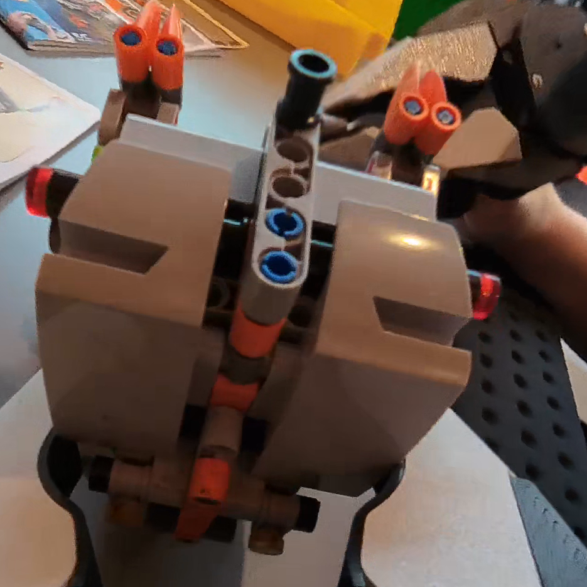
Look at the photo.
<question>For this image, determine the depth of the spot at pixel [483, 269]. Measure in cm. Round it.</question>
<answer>approximately 39 cm</answer>
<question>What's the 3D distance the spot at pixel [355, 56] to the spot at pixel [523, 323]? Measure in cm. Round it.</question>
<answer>approximately 35 cm</answer>
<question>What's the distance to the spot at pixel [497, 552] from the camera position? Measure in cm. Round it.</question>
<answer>approximately 7 cm</answer>
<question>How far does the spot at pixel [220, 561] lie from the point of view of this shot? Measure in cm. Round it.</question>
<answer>approximately 16 cm</answer>
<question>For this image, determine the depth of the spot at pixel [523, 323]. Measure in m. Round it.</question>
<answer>approximately 0.35 m</answer>
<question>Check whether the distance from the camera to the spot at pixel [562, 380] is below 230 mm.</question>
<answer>no</answer>
